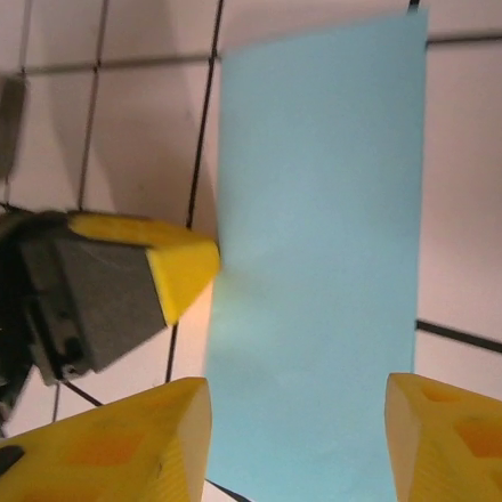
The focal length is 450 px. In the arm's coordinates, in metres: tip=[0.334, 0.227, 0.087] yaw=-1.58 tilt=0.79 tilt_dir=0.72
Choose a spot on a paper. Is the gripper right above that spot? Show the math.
Paper: pixel (321, 145)
Going straight down, the gripper lands at: (422, 345)
Error right in the image ~ -0.037 m
Error up in the image ~ 0.079 m
Image right, in the arm's axes = (cos(yaw), sin(yaw)) = (cos(-1.58), sin(-1.58)) = (-0.009, -1.000)
Image up, in the arm's axes = (-sin(yaw), cos(yaw)) = (1.000, -0.009)
Move = error right * image right + error up * image up = -0.037 * (-0.009, -1.000) + 0.079 * (1.000, -0.009) = (0.079, 0.036) m
Target = tip + move = (0.334, 0.227) + (0.079, 0.036) = (0.413, 0.263) m
Distance to move = sqrt(0.079**2 + 0.036**2) = 0.087 m
Lined up (within 0.02 m)? 0.087 >= 0.02, so no
